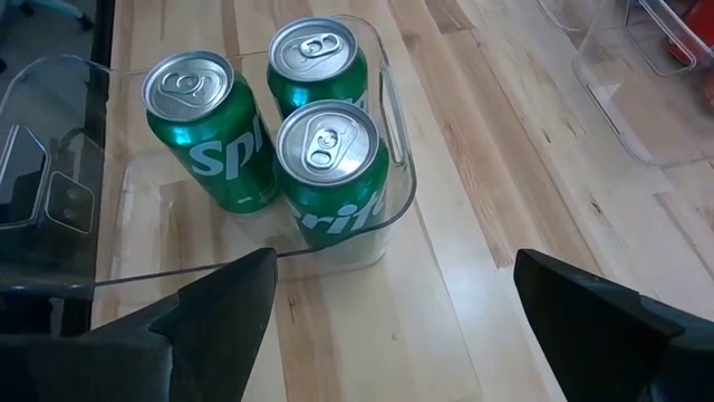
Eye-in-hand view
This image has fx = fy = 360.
For alignment with the green soda can at (333, 155), is a rightward move of the end effector required? (yes/no)
No.
Is moving up or moving down in the wrist cam view what aims the gripper at the green soda can at (333, 155)? Tell me briefly.
Up from the camera's view.
